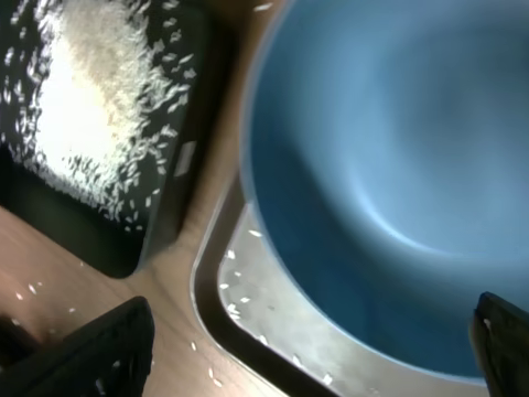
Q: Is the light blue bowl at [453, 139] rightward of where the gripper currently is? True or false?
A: True.
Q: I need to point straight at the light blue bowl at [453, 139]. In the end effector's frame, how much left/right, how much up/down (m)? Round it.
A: Go 0.08 metres right and 0.02 metres up.
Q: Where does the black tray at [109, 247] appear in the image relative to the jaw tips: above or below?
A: The black tray at [109, 247] appears above the jaw tips in the image.
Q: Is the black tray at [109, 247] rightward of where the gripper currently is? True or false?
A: False.
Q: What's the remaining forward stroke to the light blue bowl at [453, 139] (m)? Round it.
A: 0.11 metres from the fingertips.
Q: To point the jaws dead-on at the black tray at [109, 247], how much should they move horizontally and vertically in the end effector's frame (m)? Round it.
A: The gripper should go 0.15 metres left and 0.07 metres down.
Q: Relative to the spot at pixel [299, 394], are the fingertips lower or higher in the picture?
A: In the picture, the fingertips appear higher than the spot at pixel [299, 394].
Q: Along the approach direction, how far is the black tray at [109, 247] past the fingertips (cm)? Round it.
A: Around 15 centimetres to go.
